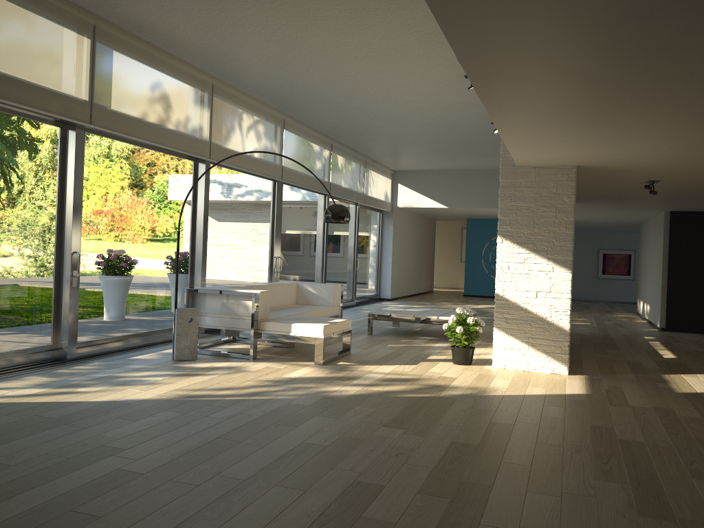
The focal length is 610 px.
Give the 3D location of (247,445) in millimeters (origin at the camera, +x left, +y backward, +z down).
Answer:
(556, -3254, 1013)

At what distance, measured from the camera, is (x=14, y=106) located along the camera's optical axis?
4.86 meters

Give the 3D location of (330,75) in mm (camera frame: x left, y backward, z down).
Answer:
(243, -6853, -2033)

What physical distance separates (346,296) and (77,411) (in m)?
8.43

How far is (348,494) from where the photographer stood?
264 cm

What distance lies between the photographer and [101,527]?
224 cm

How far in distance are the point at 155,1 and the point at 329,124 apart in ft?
15.1

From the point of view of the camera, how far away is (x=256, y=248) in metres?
8.39

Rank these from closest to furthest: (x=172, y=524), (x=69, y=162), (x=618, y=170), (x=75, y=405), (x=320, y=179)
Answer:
(x=172, y=524) → (x=75, y=405) → (x=69, y=162) → (x=618, y=170) → (x=320, y=179)

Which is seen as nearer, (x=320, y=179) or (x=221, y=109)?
(x=221, y=109)

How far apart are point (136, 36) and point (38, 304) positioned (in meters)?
2.67

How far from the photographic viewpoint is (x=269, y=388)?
15.3ft

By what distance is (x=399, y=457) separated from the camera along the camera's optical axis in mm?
3161

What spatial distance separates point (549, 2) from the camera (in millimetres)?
2142

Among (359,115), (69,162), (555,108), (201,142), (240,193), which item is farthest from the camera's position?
(359,115)

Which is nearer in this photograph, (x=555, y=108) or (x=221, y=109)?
(x=555, y=108)

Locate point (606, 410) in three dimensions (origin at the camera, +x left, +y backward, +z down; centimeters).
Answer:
(-182, -437, 110)

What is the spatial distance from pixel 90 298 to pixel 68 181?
108 cm

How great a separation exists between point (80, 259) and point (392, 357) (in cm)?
315

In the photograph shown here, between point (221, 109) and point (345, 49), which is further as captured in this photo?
point (221, 109)

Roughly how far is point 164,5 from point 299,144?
442 cm

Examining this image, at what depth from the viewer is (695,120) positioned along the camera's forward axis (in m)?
3.77

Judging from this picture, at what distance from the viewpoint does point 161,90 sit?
6245 millimetres
